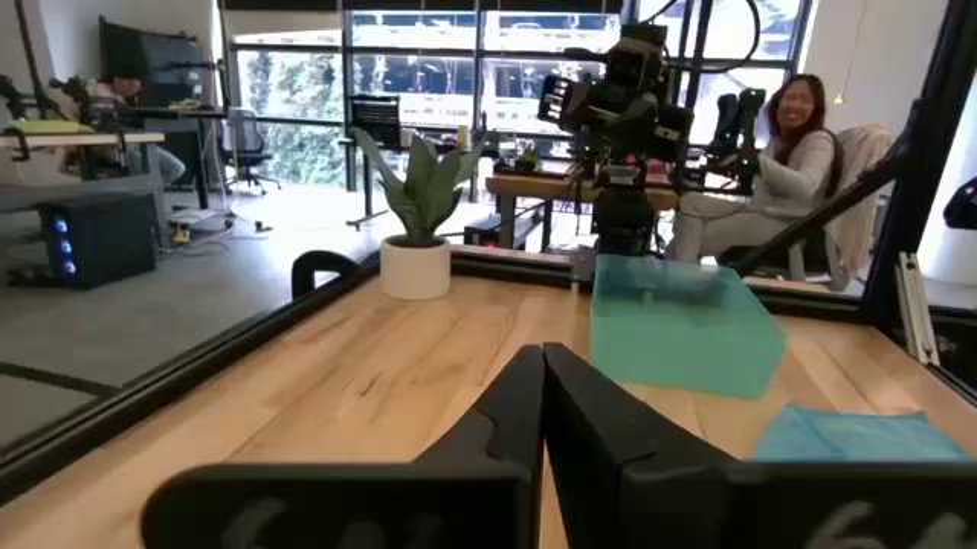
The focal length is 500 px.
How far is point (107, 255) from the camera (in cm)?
289.2
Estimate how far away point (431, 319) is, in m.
0.622
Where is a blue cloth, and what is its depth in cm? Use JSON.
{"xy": [809, 435], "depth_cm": 43.8}
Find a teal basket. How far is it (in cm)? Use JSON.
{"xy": [687, 334], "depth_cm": 48.5}
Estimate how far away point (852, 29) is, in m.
3.081
